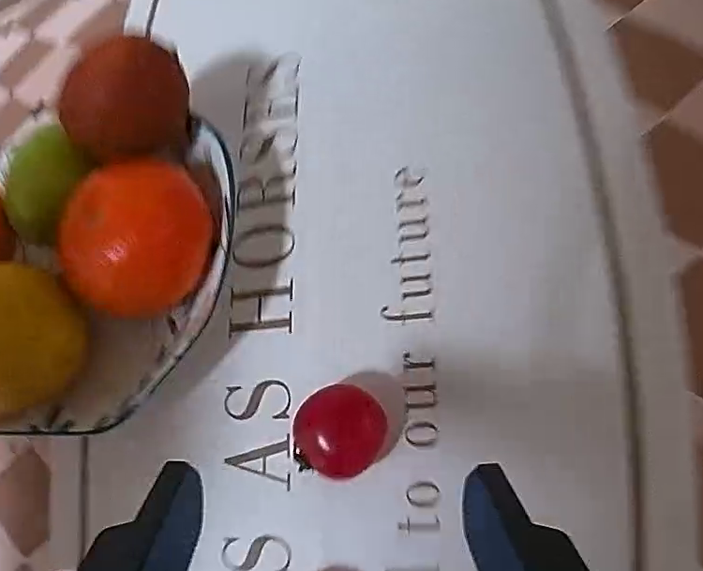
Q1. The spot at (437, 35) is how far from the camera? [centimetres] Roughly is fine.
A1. ~25 centimetres.

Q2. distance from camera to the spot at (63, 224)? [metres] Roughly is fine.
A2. ~0.21 metres.

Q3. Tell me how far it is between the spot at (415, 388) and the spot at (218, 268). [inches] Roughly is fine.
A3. ~3 inches.

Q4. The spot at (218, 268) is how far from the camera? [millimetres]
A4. ~211 millimetres.

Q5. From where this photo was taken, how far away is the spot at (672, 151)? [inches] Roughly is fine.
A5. ~8 inches.

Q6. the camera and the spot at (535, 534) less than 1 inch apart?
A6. No.

